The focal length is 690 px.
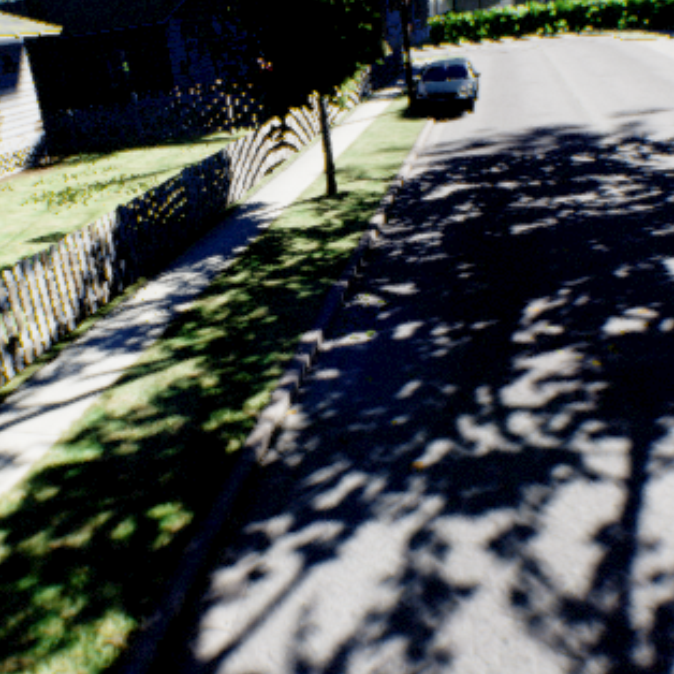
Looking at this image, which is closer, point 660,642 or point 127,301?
point 660,642

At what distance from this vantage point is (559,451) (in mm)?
6141

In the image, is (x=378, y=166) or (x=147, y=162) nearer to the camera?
(x=378, y=166)

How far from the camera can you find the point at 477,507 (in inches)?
221

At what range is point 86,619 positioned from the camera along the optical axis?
472 centimetres

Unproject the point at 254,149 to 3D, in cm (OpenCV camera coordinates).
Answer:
(-203, -458, 1606)

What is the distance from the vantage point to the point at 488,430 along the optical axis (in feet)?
21.3

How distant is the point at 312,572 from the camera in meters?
5.14

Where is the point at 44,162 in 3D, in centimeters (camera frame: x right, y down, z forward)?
(-1079, -643, 2358)

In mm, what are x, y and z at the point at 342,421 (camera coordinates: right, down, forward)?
(15, 774, 6819)

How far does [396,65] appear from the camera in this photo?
125ft

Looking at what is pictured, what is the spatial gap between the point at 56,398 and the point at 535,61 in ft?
113

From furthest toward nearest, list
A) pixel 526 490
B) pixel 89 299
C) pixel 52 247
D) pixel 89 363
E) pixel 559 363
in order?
pixel 89 299 → pixel 52 247 → pixel 89 363 → pixel 559 363 → pixel 526 490

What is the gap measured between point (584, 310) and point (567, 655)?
4867mm

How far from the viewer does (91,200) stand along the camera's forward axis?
16.9 metres

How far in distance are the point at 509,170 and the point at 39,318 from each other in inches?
413

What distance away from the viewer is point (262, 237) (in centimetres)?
1212

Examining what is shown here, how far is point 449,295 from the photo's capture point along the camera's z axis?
9.29 meters

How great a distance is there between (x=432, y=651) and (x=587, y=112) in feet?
62.6

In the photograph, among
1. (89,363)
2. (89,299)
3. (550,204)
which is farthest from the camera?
(550,204)

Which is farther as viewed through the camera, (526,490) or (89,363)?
(89,363)

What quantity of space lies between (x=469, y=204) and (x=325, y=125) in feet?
11.0

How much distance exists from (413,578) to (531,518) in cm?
105
